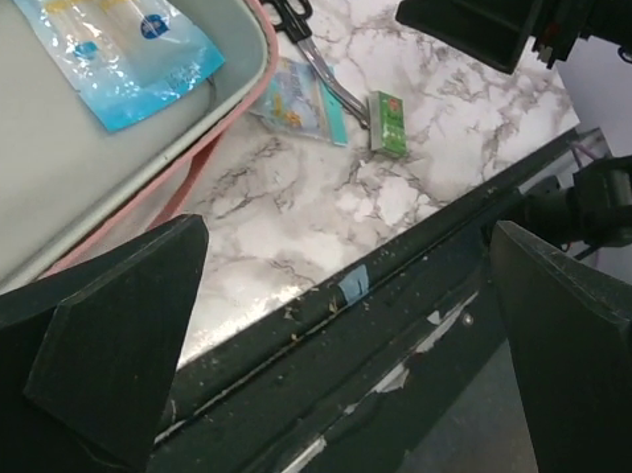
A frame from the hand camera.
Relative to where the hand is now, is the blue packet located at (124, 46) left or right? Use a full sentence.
Measured against the claw, the blue packet located at (124, 46) lies left.
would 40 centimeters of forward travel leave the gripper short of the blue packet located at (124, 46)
no
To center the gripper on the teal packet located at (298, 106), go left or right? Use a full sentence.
To center on the teal packet located at (298, 106), the arm must translate left.
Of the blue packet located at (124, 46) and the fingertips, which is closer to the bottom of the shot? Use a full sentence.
The fingertips are closer to the bottom edge than the blue packet located at (124, 46).
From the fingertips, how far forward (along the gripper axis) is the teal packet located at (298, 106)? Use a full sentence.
The remaining forward travel before the fingers are even with the teal packet located at (298, 106) is 22.2 centimeters.
